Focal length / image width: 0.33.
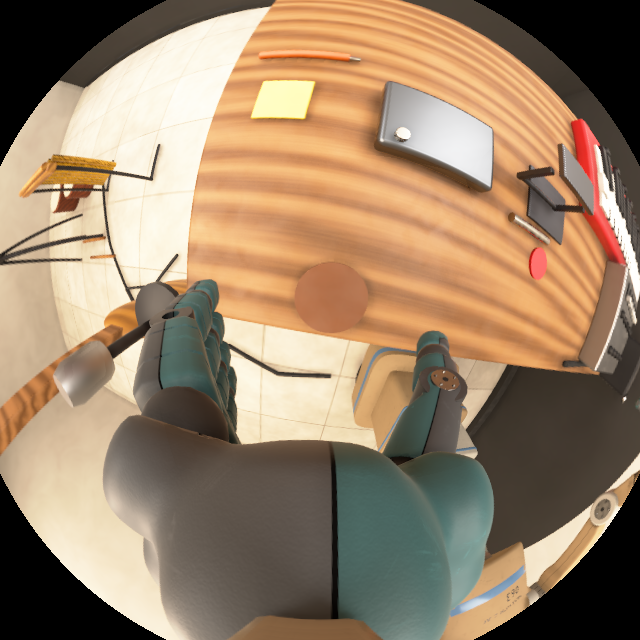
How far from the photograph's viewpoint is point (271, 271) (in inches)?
9.88

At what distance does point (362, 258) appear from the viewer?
24.2 centimetres

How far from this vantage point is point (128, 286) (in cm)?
102.5

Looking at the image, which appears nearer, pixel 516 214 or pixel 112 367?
pixel 112 367

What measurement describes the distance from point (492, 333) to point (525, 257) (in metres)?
0.142

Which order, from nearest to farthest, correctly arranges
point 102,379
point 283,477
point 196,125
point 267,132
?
point 283,477 < point 102,379 < point 267,132 < point 196,125

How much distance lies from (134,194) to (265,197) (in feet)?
4.543

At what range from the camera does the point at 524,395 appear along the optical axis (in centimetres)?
96.6

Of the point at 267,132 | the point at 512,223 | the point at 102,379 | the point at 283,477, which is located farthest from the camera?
the point at 512,223

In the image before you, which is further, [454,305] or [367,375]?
[367,375]

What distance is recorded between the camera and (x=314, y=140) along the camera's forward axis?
0.189 m

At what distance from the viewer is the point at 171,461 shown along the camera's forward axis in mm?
26

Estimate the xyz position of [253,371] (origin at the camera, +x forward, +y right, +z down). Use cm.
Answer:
(120.6, -39.6, 30.6)

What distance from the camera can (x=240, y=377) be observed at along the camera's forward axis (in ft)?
4.031

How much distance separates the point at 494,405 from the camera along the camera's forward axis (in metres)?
1.232

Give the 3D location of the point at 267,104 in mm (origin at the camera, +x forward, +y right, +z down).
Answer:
(163, -65, -268)

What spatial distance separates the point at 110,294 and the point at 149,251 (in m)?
0.610

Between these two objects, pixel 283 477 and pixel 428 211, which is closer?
pixel 283 477

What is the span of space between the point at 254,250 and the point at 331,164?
0.139 metres

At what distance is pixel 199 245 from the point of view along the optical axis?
9.41 inches

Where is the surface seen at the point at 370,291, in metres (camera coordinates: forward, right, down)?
(0.256, 0.062, -0.035)

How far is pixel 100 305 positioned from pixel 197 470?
81.69 inches

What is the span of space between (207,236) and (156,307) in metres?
0.132
